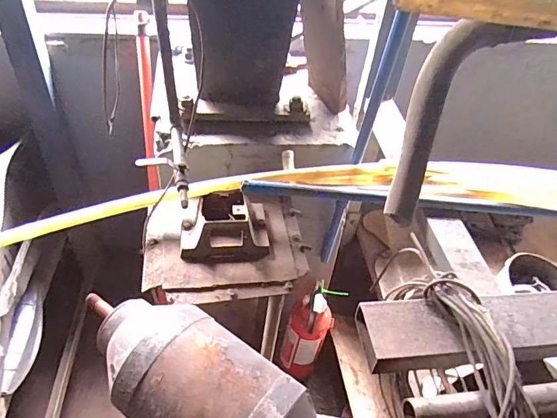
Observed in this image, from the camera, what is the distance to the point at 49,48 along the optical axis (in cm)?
126.2

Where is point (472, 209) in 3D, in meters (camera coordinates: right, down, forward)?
(0.455, 0.001, 1.008)

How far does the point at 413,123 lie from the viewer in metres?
0.48

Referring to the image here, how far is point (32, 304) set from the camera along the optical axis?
131.0cm

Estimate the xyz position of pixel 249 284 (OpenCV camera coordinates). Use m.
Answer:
(-0.058, 0.152, 0.857)

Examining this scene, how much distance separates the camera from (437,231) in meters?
0.90

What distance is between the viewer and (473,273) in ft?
2.73

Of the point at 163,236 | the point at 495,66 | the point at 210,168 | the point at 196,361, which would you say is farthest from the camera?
the point at 495,66

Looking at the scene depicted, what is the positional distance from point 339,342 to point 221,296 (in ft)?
2.73

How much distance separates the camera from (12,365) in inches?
46.59

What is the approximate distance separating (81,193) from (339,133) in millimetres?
982

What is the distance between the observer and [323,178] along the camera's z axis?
0.96 metres

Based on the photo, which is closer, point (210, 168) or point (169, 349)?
point (169, 349)

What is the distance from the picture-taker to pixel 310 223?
1.25 m

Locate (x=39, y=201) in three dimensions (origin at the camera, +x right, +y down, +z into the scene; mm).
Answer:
(-804, -26, 1443)

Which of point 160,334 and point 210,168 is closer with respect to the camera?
point 160,334

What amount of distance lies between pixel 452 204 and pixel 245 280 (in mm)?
512

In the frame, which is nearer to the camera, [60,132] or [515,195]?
[515,195]

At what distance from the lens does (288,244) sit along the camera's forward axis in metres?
0.94

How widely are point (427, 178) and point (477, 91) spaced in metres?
0.95

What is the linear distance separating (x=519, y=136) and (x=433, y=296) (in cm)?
144.1

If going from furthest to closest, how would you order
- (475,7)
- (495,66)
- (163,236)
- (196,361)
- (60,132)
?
(495,66)
(60,132)
(163,236)
(196,361)
(475,7)

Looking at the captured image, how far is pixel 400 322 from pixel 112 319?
1.429ft
